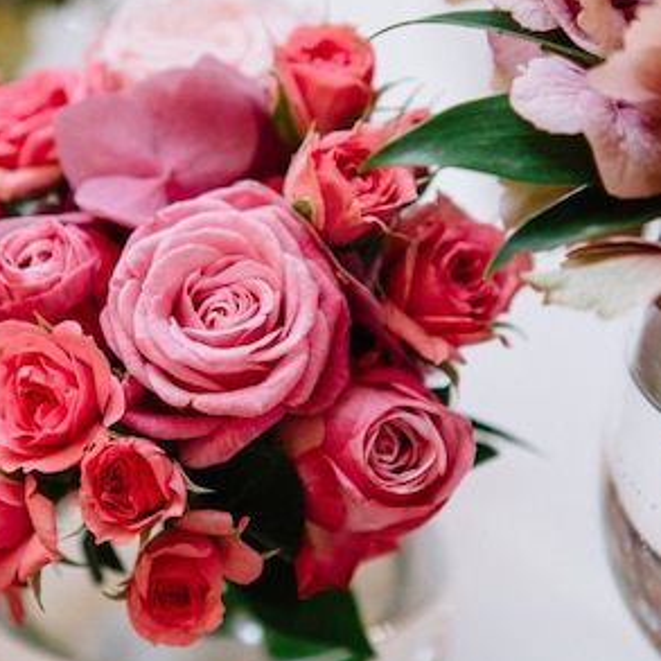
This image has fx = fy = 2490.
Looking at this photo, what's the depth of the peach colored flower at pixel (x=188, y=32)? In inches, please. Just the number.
27.1

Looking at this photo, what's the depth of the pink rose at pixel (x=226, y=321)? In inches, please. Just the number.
23.2

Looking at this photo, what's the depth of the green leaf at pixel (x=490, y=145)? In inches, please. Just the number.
23.3

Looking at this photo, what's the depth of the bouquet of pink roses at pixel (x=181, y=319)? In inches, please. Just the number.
23.5

